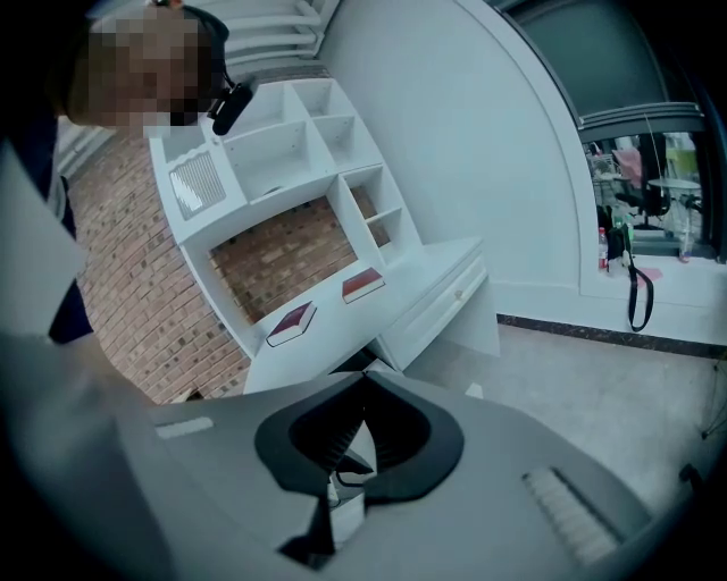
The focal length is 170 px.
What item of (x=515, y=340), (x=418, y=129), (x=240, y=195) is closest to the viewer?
(x=240, y=195)

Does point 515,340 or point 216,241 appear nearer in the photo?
point 216,241

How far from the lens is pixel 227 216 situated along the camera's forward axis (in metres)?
0.496

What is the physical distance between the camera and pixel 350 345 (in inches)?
15.19

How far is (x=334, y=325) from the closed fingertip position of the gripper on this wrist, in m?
0.431

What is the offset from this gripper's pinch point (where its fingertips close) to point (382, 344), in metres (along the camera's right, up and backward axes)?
(0.046, -0.087, -0.298)

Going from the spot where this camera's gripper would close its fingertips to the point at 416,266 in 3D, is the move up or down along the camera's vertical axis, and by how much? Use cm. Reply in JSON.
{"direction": "up", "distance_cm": 13.8}

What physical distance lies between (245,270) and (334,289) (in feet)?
1.576

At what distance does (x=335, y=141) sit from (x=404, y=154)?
441 millimetres

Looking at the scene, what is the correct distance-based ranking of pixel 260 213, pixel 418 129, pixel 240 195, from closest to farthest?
pixel 240 195 → pixel 260 213 → pixel 418 129

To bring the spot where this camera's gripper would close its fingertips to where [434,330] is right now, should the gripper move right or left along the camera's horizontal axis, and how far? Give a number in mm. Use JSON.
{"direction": "right", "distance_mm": 212}

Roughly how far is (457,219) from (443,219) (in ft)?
0.310

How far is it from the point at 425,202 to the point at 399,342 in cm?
98.0

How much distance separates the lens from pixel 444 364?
105.4 centimetres

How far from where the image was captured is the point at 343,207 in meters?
0.807

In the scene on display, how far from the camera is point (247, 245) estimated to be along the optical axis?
0.778 meters

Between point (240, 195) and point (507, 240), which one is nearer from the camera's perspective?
point (240, 195)

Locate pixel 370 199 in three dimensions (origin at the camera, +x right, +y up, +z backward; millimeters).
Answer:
(28, 554, -1011)

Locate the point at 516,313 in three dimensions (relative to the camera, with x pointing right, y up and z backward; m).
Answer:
(0.999, -0.179, -0.926)

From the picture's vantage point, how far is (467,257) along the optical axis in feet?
1.869

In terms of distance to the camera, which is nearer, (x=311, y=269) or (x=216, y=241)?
(x=216, y=241)

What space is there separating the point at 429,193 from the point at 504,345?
1.116m

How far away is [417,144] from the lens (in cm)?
82.6

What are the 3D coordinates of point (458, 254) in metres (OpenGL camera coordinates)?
(0.336, 0.118, -0.580)

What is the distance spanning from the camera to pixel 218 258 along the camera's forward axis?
711 millimetres

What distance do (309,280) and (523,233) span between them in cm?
118.0

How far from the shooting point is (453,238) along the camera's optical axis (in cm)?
102.7
